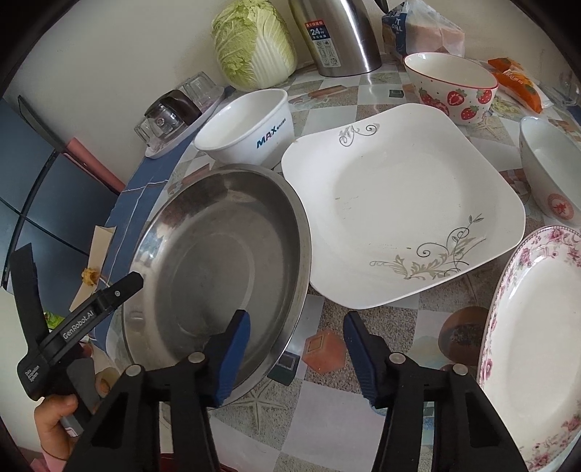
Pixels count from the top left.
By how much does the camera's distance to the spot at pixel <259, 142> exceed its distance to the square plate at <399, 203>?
Around 3.7 centimeters, I think.
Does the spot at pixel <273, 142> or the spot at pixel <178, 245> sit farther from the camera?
The spot at pixel <178, 245>, it's more distant.
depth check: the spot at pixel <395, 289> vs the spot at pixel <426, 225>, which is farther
The spot at pixel <426, 225>, it's more distant.
